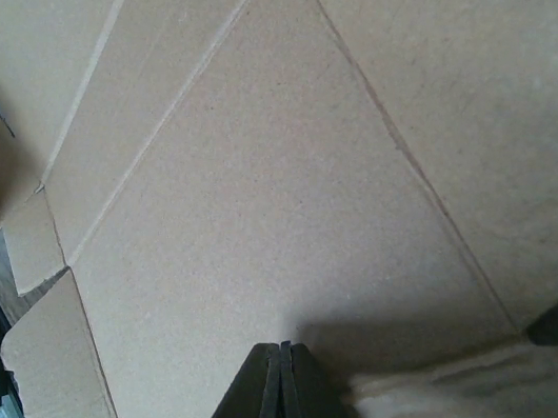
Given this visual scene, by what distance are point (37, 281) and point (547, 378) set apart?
24.4cm

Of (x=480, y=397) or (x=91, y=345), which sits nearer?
(x=480, y=397)

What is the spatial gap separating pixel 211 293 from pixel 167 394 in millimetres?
52

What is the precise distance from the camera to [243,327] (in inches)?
4.56

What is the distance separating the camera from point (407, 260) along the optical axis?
87 mm

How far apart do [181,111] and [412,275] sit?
8.9cm

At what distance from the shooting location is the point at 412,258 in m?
0.087

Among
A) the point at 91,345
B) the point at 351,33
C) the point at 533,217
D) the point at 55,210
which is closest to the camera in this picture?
the point at 533,217

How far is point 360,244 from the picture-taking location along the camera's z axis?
92 millimetres

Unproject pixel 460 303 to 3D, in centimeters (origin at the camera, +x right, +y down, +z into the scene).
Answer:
(3.6, 1.9, 8.2)

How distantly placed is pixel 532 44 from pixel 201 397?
0.130m

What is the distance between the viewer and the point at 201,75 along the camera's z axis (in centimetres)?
12.5

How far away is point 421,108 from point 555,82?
23mm

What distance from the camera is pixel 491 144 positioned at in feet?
0.249

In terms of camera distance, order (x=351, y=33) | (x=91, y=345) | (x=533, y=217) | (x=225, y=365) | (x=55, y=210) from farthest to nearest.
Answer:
(x=55, y=210)
(x=91, y=345)
(x=225, y=365)
(x=351, y=33)
(x=533, y=217)

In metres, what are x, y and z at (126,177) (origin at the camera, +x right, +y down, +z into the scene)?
(-0.062, -0.013, 0.167)

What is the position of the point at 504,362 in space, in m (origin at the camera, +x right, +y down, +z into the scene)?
(0.044, 0.030, 0.078)

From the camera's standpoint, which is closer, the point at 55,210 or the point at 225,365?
the point at 225,365

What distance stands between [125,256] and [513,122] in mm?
152

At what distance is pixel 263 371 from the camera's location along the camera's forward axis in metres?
0.077

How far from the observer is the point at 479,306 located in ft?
0.263

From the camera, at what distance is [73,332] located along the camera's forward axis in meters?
0.208
